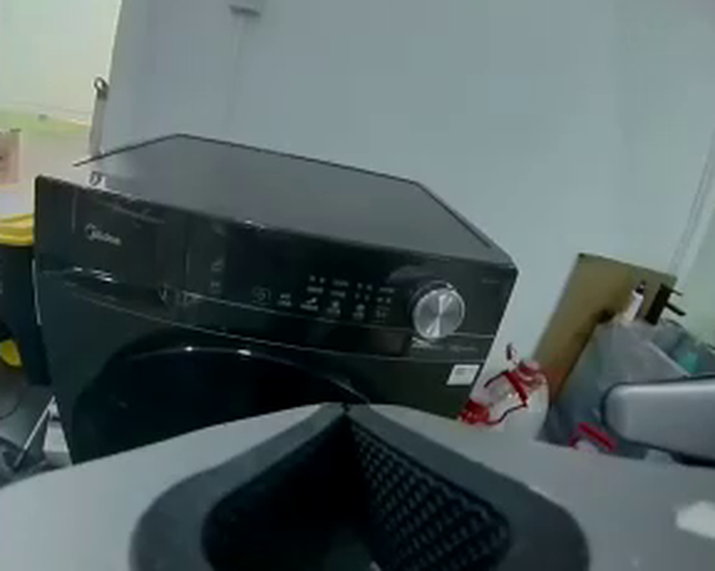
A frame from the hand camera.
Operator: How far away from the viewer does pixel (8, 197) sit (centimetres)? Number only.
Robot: 78.2
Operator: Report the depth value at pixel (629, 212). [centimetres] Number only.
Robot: 128.3
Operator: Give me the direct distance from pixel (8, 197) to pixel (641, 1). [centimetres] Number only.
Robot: 215.3
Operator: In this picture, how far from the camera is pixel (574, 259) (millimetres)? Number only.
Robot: 1342
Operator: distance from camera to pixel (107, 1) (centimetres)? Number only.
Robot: 91.9
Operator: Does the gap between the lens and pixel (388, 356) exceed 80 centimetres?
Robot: nope
